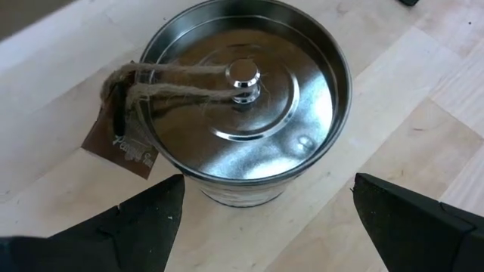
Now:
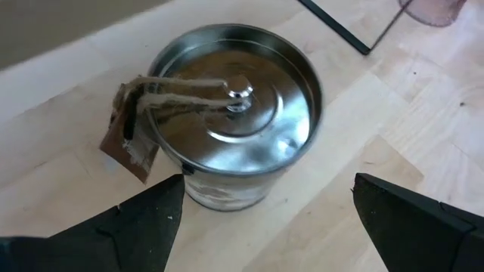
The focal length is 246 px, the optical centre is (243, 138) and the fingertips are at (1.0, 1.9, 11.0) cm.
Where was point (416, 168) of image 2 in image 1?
[474, 132]
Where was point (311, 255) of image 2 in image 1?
[359, 229]
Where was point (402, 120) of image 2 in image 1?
[456, 78]
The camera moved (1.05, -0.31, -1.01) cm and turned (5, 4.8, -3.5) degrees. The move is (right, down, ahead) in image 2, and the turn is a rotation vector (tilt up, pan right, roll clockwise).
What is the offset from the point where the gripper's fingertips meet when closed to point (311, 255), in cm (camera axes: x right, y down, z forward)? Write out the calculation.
Same point in image 1: (359, 229)
Lens distortion: small
Without the rotation = (359, 229) rotated by (-5, -4.8, 3.5) degrees = (332, 257)
Shift in x = 332 - 311 = 21 px
Pixels from centre = 332 - 243 = 89 px
Depth = (focal length × move right - pixels from centre × move ahead) / shift = (246 × 1.05 - 89 × (-1.01)) / 21 = (258.3 - (-89.89)) / 21 = 348.19 / 21 = 16.6 cm
Right of the camera = (x - centre x) × depth / focal length = (311 - 243) × 16.6 / 246 = 4.6 cm
Down from the camera = (y - centre y) × depth / focal length = (255 - 138) × 16.6 / 246 = 7.9 cm
Offset = (right, down, depth) - fingertips = (4.6, 7.9, 16.6) - (1.0, 1.9, 11.0) = (3.6, 6.0, 5.6) cm
If I closed now, would that point be between the fingertips? no
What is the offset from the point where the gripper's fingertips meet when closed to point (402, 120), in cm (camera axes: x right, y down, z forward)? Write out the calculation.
Same point in image 1: (456, 78)
Lens distortion: small
Without the rotation = (456, 78) rotated by (-5, -4.8, 3.5) degrees = (422, 115)
Shift in x = 422 - 402 = 20 px
Pixels from centre = 422 - 243 = 179 px
Depth = (focal length × move right - pixels from centre × move ahead) / shift = (246 × 1.05 - 179 × (-1.01)) / 20 = (258.3 - (-180.79)) / 20 = 439.09 / 20 = 22.0 cm
Right of the camera ≈ 14.4 cm
Down from the camera ≈ -1.7 cm
Offset = (right, down, depth) - fingertips = (14.4, -1.7, 22.0) - (1.0, 1.9, 11.0) = (13.4, -3.6, 11.0) cm
If I closed now, would that point be between the fingertips? no
